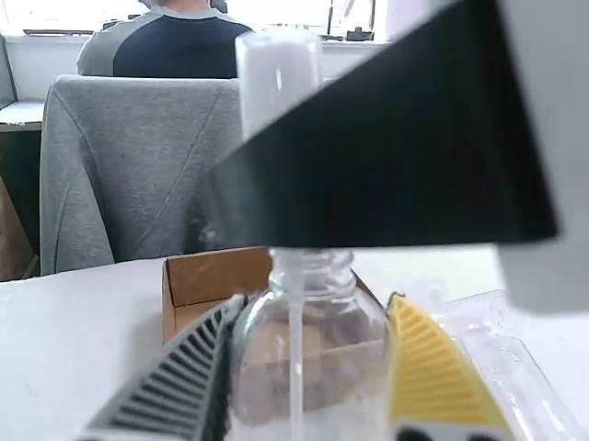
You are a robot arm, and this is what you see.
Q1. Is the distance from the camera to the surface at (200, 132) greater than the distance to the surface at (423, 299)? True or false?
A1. true

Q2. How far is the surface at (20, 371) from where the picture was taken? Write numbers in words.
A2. thirty-four centimetres

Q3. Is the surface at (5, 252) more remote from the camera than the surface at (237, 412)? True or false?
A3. true

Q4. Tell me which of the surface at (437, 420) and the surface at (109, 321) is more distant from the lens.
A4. the surface at (109, 321)

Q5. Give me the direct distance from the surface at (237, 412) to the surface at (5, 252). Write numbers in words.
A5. one hundred forty-five centimetres

